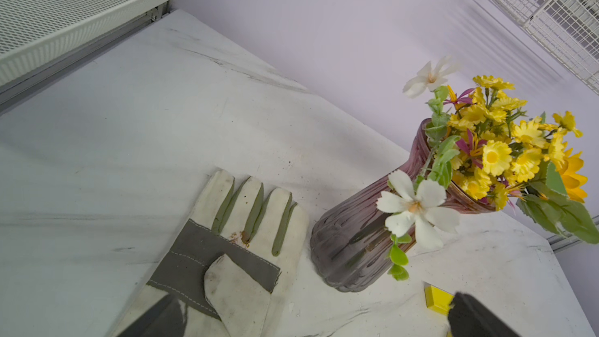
How far off is the yellow block at column 439, row 297 from whoever took this picture in cm? A rough figure will do. Tell me briefly.
Answer: The depth is 43cm.
Is the yellow block at column 439, row 297 left or right of the robot hand? Tell me briefly.
Answer: right
